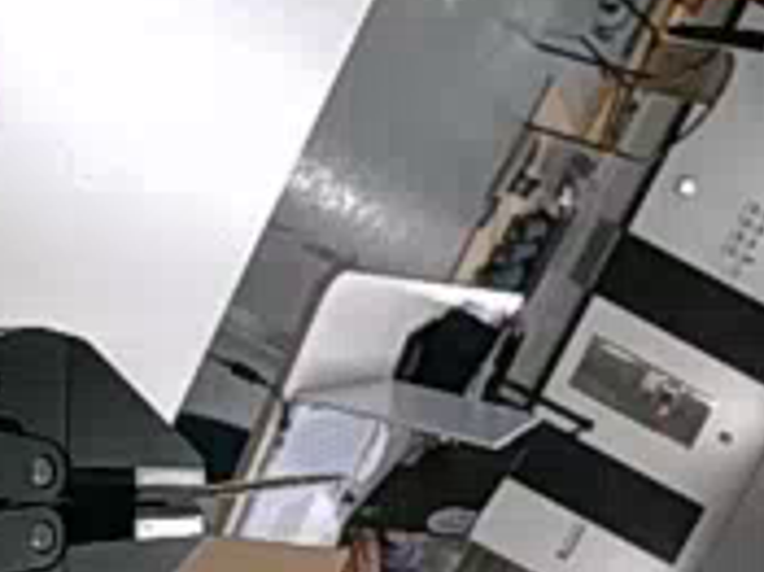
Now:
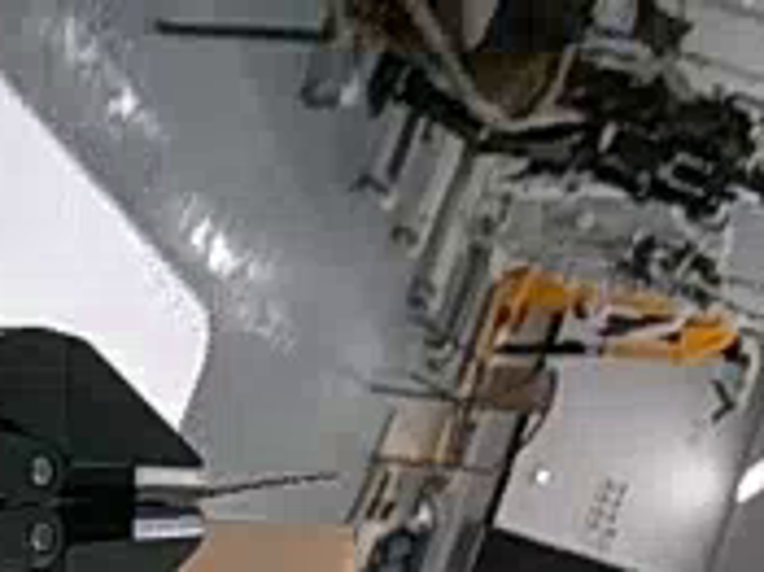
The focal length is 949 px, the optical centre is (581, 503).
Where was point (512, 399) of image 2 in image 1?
[682, 82]
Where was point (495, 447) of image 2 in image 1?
[652, 135]
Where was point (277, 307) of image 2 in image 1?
out of view
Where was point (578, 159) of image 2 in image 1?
out of view
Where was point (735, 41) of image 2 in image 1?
out of view
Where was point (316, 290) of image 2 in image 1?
out of view
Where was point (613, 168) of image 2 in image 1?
out of view
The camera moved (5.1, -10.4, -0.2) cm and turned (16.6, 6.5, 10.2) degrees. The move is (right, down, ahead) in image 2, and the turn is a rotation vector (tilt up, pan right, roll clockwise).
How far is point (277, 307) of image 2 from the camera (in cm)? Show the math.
In image 1: out of view, so can't triangulate
Depth ≈ 283.3 cm
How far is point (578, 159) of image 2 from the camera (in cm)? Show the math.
In image 1: out of view, so can't triangulate
Depth ≈ 299.9 cm
